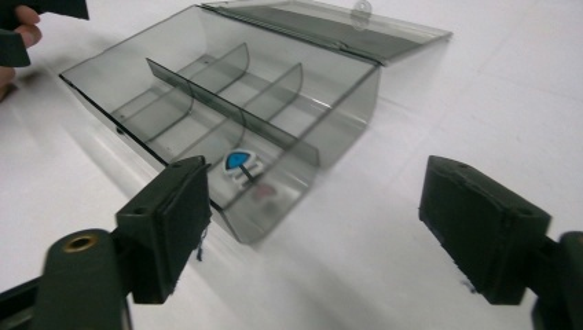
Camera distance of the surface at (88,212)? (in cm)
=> Approx. 18.1cm.
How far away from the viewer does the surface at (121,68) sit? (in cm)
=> Approx. 22.9cm.
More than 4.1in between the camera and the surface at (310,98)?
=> Yes.
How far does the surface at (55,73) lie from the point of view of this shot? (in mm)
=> Approx. 295mm.
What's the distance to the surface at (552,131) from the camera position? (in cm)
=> Approx. 17.8cm.
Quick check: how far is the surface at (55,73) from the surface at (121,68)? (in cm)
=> Approx. 12.3cm.
